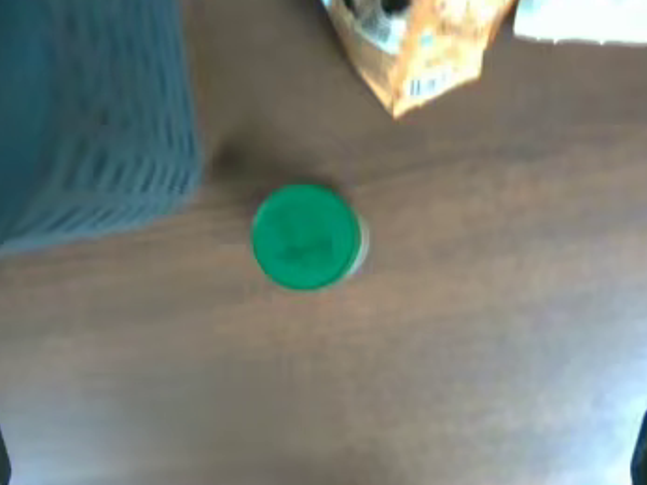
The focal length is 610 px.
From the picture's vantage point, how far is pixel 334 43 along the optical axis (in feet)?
1.483

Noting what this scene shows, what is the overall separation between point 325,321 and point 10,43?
309 millimetres

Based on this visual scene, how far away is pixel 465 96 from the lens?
0.435 meters

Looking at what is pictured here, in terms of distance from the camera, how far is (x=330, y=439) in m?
0.454

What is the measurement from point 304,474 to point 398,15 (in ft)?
1.081

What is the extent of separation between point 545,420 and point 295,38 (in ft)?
1.094

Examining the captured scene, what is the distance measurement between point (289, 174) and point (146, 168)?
142mm

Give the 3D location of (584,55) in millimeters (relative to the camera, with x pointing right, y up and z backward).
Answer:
(185, 133, -421)

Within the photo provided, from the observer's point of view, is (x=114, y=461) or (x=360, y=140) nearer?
(x=360, y=140)

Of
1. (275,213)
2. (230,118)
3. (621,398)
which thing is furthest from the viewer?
(230,118)

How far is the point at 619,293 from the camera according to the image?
0.418 metres

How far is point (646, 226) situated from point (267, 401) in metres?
0.300

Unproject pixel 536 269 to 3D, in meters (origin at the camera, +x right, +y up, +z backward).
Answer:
(0.150, -0.019, -0.428)

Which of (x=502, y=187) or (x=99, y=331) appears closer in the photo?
(x=502, y=187)

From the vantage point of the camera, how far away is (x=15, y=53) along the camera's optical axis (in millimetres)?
188

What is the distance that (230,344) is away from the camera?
46.7 cm

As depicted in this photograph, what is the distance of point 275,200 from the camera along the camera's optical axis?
37.4cm

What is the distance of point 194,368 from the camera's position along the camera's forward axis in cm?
47.2

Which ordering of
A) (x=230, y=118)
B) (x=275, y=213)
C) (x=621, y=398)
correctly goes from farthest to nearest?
(x=230, y=118), (x=621, y=398), (x=275, y=213)

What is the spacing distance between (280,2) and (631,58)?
258 mm

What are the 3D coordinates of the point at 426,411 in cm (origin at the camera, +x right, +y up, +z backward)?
(7.4, -12.2, -44.2)

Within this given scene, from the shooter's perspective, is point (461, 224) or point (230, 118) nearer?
point (461, 224)

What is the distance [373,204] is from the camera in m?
0.447
